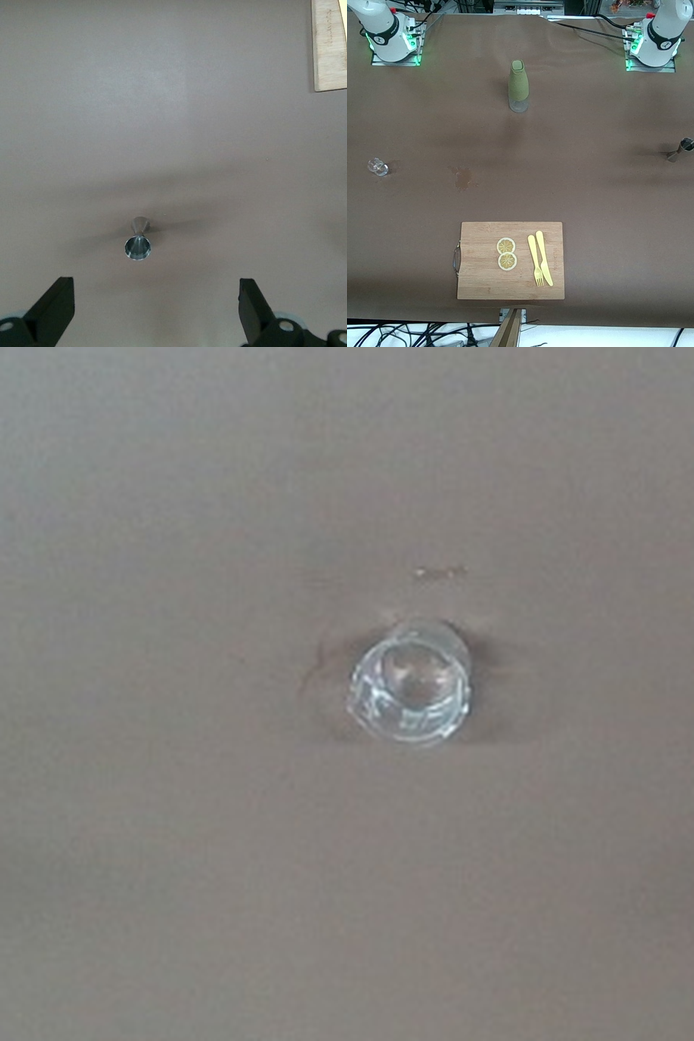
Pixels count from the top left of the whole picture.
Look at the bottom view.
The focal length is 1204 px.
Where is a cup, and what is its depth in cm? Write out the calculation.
Location: (413, 683)
Edge pixels: (352, 683), (473, 683)
Size in pixels = 473 - 352 = 121 px
Real size ≈ 5.6 cm
Distance from the camera = focal length · real size / size in pixels = 1204 · 5.6 / 121 = 55.7 cm
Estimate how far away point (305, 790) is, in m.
0.575
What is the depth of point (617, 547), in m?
0.541
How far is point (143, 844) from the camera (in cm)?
58.4
